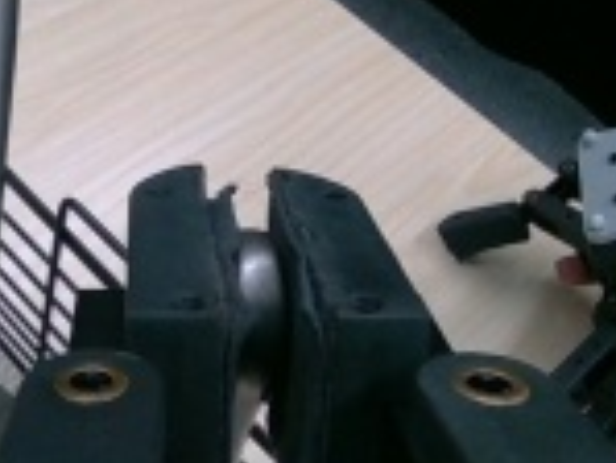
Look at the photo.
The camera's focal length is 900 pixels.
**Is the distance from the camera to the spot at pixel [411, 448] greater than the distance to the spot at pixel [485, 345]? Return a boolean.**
False

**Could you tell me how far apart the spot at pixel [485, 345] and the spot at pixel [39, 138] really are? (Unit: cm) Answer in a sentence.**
Measured point to point, the spot at pixel [485, 345] and the spot at pixel [39, 138] are 23.8 cm apart.

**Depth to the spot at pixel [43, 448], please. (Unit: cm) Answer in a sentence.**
The camera's distance to the spot at pixel [43, 448] comes out to 6.2 cm.

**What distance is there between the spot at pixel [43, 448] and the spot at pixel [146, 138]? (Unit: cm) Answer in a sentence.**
As the crow flies, the spot at pixel [43, 448] to the spot at pixel [146, 138] is 40.3 cm.

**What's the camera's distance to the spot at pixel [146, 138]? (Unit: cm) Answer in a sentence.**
In camera coordinates, the spot at pixel [146, 138] has a depth of 45.5 cm.

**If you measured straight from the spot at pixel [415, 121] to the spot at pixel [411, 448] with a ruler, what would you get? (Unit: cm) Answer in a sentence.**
The estimated distance from the spot at pixel [411, 448] to the spot at pixel [415, 121] is 45.3 cm.

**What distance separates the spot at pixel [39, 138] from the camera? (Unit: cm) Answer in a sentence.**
The spot at pixel [39, 138] lies at roughly 43.4 cm from the camera.

